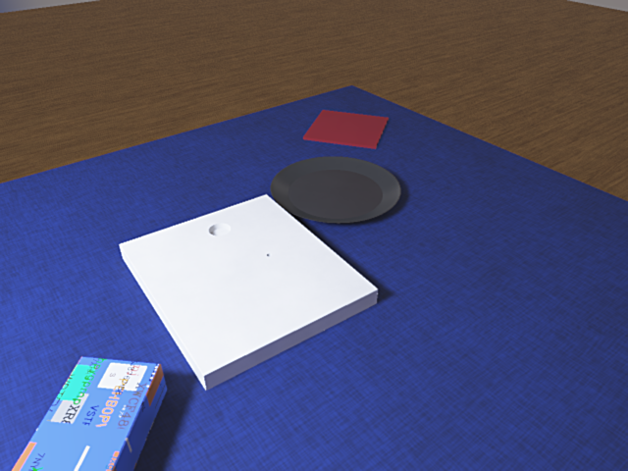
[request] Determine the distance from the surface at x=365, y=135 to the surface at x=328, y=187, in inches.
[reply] 5.7 inches
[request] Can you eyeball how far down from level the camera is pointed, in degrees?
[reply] 36 deg
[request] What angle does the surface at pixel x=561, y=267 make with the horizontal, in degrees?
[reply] 0 deg
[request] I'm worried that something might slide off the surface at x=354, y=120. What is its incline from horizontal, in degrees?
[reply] 0 deg
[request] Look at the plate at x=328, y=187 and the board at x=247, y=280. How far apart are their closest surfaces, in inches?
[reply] 0.2 inches
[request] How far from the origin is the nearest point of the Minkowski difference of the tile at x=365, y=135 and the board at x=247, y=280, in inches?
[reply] 6.8 inches
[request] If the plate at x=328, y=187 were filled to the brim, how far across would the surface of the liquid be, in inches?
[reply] 5.6 inches
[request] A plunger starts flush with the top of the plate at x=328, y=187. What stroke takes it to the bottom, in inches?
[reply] 0.3 inches
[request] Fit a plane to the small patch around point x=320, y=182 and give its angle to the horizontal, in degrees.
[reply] 0 deg
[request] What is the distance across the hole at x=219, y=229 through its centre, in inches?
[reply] 0.8 inches
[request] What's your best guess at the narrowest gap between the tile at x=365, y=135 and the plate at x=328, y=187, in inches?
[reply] 2.1 inches
